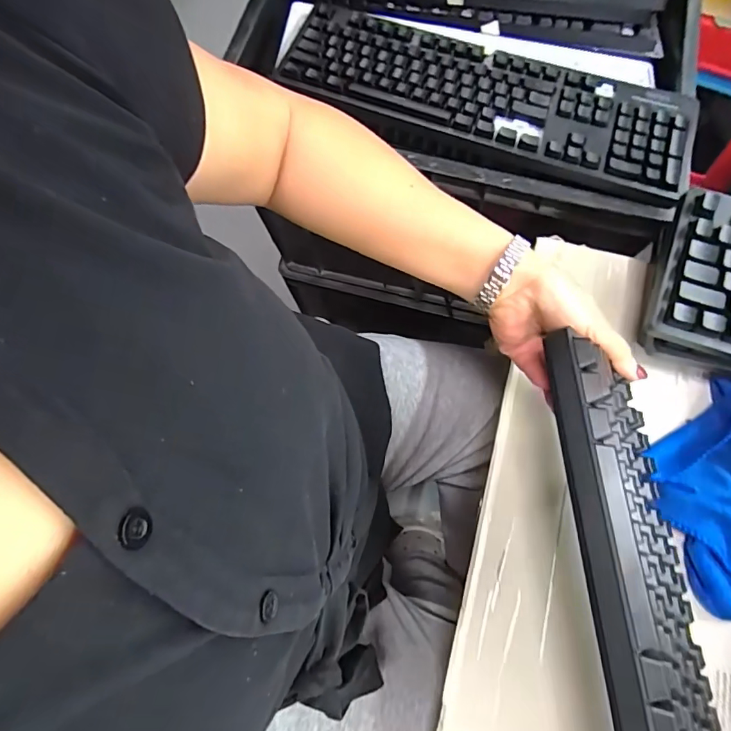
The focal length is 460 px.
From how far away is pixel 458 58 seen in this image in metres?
0.496

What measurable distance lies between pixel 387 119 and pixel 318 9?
0.176 metres

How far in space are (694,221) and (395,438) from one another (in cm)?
36.4

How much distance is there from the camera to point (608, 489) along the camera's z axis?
272 millimetres

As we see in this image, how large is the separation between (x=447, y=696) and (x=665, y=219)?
0.499 m

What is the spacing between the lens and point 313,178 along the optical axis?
1.109 feet

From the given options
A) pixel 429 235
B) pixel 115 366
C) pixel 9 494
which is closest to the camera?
pixel 9 494

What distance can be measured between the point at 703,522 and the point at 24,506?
46.2cm

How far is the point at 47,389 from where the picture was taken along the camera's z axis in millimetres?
136

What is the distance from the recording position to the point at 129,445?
154 mm

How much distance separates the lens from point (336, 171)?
1.098 feet

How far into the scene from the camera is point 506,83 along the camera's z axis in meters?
0.481

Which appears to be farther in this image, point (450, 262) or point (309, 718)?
point (309, 718)

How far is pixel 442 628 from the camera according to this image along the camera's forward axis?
50.6cm

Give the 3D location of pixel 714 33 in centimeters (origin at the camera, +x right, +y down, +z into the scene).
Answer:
(67.5, -64.1, 82.7)

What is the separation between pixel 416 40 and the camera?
51.0 cm

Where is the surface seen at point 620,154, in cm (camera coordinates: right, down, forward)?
(26.6, -21.9, 45.2)

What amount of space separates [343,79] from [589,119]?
0.869ft

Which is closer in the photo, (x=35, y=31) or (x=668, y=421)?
(x=35, y=31)

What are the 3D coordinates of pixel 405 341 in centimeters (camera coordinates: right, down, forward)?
(5.6, -3.2, 59.8)

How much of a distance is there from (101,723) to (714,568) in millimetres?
438

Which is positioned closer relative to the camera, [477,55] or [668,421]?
[668,421]

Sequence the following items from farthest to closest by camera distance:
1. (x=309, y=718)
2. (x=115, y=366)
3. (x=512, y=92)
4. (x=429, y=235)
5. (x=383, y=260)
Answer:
1. (x=512, y=92)
2. (x=309, y=718)
3. (x=383, y=260)
4. (x=429, y=235)
5. (x=115, y=366)
